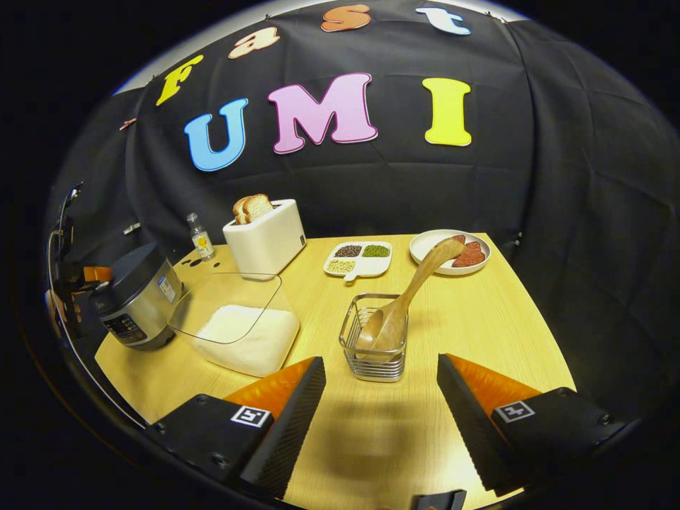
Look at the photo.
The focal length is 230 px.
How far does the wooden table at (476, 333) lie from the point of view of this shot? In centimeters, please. Around 29.1 cm.
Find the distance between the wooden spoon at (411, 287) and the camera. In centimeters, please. 27.5 cm or so.
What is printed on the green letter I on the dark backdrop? The letter I is yellow, not green, and it appears plain.
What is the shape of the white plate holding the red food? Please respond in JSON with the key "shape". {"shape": "round"}
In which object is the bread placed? The bread is in the white toaster.
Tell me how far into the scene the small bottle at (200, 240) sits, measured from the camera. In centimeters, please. Roughly 68.6 cm.
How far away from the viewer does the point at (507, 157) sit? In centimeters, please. Somewhere near 57.5 cm.
